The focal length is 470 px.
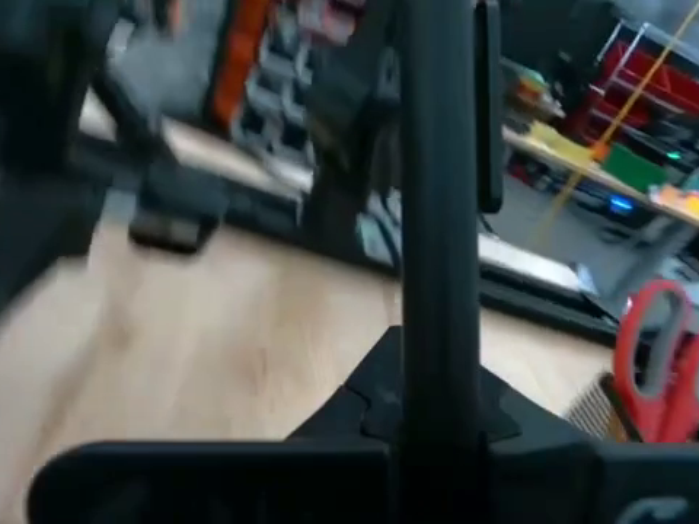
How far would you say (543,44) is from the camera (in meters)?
4.097

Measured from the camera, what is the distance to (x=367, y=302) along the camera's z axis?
40.4cm

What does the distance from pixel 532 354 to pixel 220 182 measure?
331 millimetres

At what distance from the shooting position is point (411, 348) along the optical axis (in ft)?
0.206

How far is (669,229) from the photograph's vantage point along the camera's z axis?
8.635 ft

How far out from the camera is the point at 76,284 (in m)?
0.298

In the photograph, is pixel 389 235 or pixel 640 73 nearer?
pixel 389 235

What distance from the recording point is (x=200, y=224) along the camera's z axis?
0.216 metres

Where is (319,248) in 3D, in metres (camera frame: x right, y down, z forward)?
(-0.027, -0.012, 0.427)

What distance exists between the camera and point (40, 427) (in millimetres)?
221

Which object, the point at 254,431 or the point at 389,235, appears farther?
the point at 389,235

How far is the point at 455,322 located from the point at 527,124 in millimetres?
2384

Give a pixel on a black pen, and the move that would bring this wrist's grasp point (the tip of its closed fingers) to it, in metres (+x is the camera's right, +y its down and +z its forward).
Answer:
[436,219], offset (-0.002, -0.024, -0.048)

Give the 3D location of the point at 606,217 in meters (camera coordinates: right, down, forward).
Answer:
(2.460, -0.425, 4.423)

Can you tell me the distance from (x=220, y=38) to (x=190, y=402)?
2.150m

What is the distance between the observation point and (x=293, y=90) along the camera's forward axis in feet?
6.255

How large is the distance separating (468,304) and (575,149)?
7.669 ft

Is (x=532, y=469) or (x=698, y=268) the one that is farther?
(x=698, y=268)
